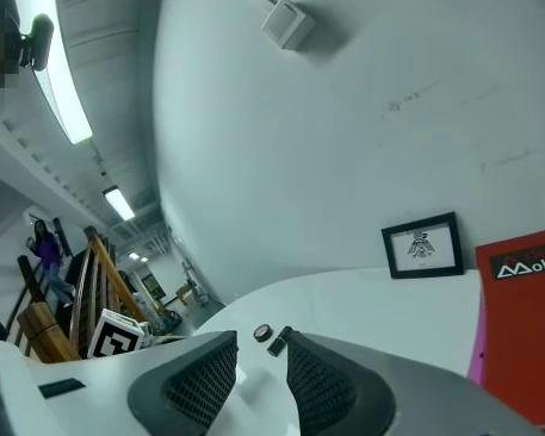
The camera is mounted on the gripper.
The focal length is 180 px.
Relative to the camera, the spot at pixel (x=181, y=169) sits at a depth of 1.226 m.
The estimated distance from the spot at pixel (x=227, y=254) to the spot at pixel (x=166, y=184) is 1.203 m.
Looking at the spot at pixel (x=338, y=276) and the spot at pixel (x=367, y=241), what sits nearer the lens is the spot at pixel (x=367, y=241).
